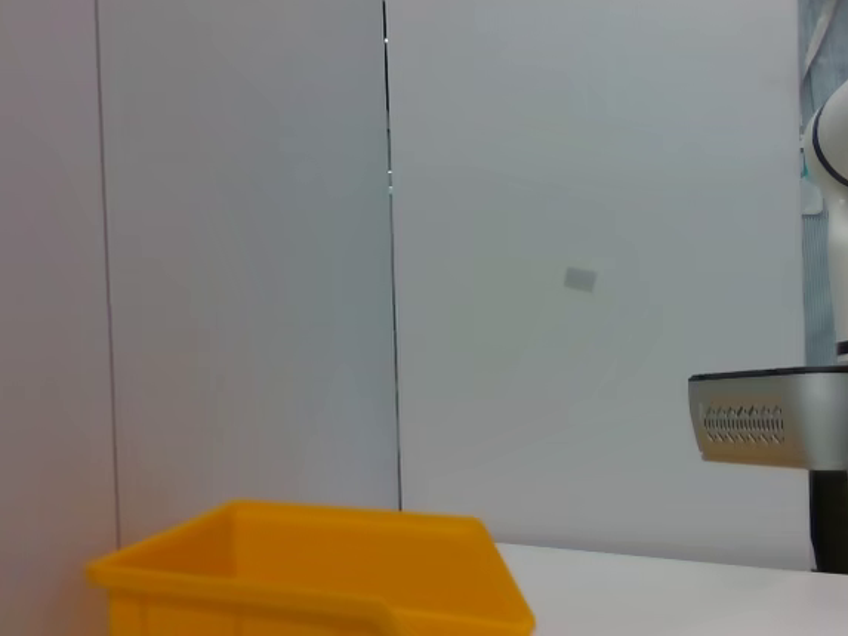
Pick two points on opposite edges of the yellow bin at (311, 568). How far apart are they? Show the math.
Actual size ~ 24.0 cm
Edge pixels: (88, 568), (508, 568)
Apparent size = 508 - 88 = 420 px
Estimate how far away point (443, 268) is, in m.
0.92
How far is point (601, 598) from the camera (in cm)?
75.1
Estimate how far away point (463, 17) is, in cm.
89.9
